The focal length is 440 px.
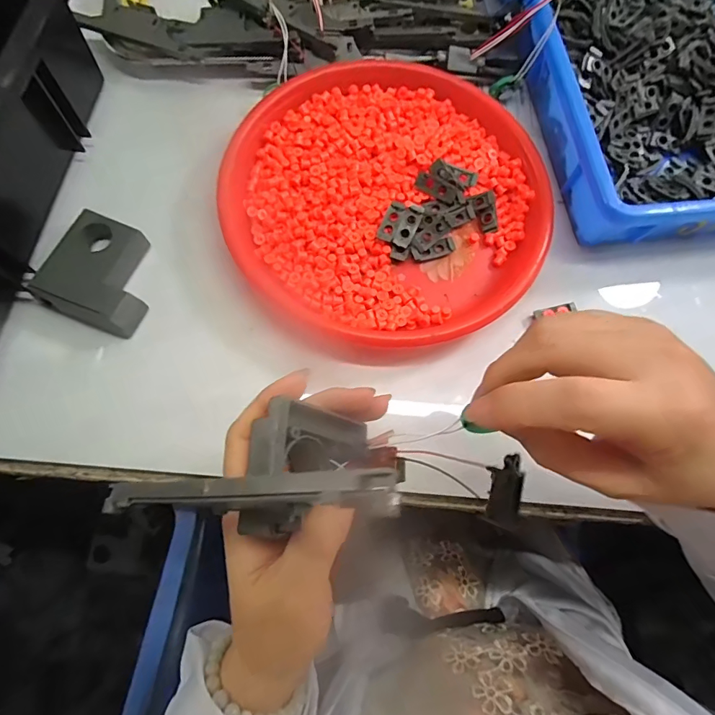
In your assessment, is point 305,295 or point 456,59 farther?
point 456,59

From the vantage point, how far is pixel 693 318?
1.219ft

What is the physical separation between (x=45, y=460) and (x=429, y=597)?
0.31 meters

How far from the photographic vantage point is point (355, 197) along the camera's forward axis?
35.7cm

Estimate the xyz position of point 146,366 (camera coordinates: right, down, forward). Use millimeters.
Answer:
(-158, 7, 327)

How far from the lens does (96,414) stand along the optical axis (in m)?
0.32

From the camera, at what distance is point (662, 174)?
39.5 centimetres

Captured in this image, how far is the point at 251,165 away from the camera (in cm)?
36.2

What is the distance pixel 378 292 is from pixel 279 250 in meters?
0.09

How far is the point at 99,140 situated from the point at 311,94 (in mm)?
187

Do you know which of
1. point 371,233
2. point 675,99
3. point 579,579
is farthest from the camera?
point 579,579

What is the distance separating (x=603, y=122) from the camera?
0.38m

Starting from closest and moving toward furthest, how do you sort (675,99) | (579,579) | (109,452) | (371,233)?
(109,452) < (371,233) < (675,99) < (579,579)

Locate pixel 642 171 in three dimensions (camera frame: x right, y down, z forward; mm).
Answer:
(252, -164, 385)

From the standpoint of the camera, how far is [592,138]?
330 millimetres

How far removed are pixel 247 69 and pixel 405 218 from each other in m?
0.20

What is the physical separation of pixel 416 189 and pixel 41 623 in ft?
2.44

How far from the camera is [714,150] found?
388 mm

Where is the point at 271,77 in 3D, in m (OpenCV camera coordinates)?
(-0.077, -0.249, 0.387)

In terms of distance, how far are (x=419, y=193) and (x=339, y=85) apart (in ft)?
0.41

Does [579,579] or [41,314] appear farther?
[579,579]

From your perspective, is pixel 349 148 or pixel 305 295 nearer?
pixel 305 295

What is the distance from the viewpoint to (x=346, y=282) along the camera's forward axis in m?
0.34
